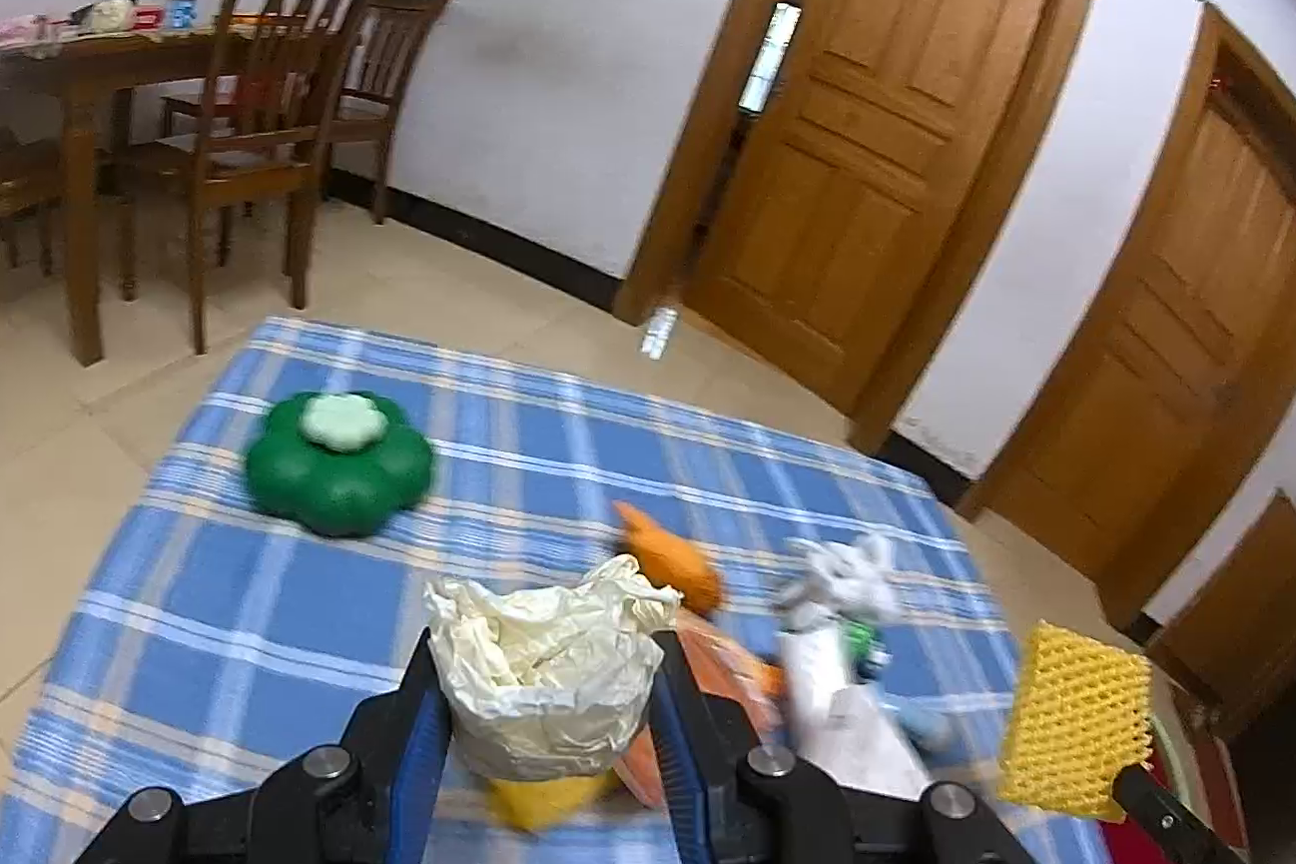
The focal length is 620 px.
Input: Tap the white paper wad at x=545, y=676 on its right side, camera view. Does the white paper wad at x=545, y=676 end up closer or farther, relative to the green flower-shaped lid at x=296, y=478?
Output: Closer
Input: Would someone who claims the green flower-shaped lid at x=296, y=478 lies right of the image centre be mistaken?
Output: Yes
Input: Suppose the gripper picks items starting from the bottom of the frame and working up. Which of the green flower-shaped lid at x=296, y=478 or the white paper wad at x=545, y=676 does it pick second?
Output: The green flower-shaped lid
Input: If you scatter-plot the objects' pixel coordinates on matplotlib's default y-up axes without inverting them, which of the green flower-shaped lid at x=296, y=478 or the white paper wad at x=545, y=676 is plotted higher?
Output: The white paper wad
Input: At a constant speed, which of the green flower-shaped lid at x=296, y=478 or the white paper wad at x=545, y=676 would the camera reach later if heading straight for it?
Output: The green flower-shaped lid
